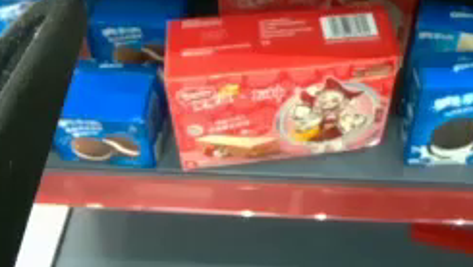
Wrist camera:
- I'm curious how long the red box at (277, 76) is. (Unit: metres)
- The length of the red box at (277, 76) is about 0.224 meters.
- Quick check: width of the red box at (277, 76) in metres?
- The real-world width of the red box at (277, 76) is close to 0.156 meters.
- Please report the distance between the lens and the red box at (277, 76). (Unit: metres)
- The red box at (277, 76) sits 0.612 meters from the camera.
